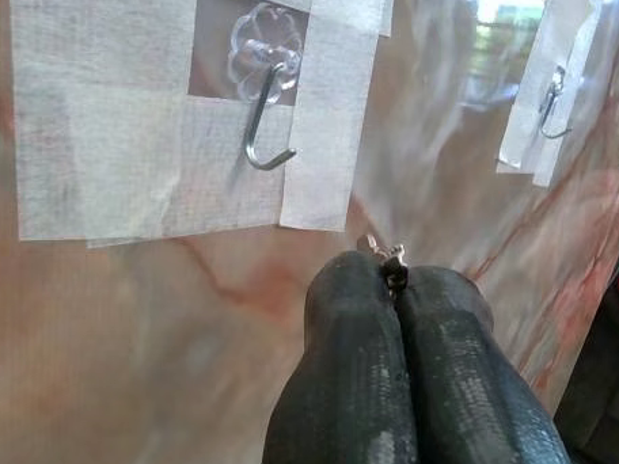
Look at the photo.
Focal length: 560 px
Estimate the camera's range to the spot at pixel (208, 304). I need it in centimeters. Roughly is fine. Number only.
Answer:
15
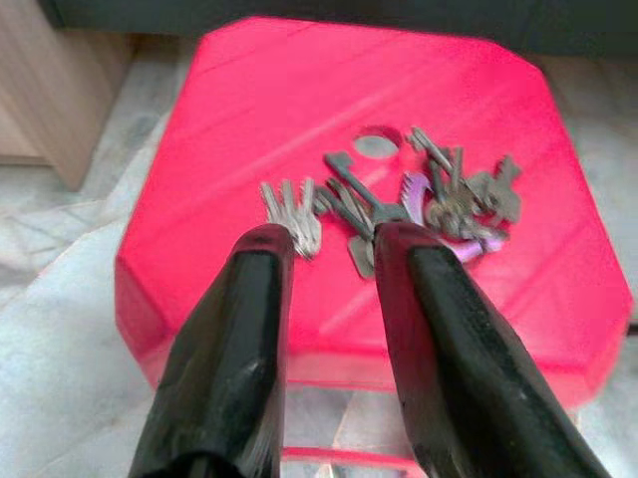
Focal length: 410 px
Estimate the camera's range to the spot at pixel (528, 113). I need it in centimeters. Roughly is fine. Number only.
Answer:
28
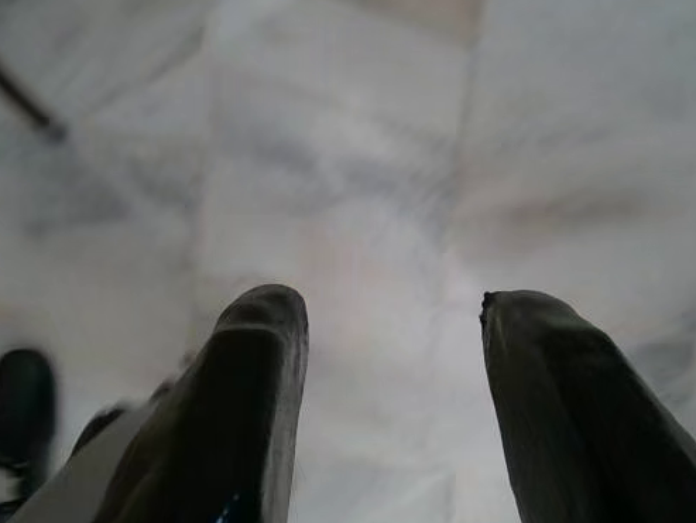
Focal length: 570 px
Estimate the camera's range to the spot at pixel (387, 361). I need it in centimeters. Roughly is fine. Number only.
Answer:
65
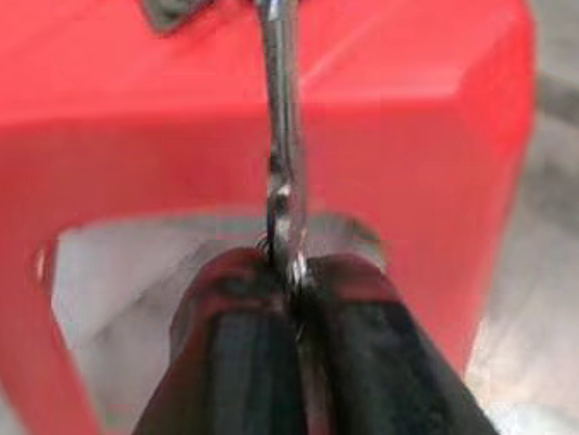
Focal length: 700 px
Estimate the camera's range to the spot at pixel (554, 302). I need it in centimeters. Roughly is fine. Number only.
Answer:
69
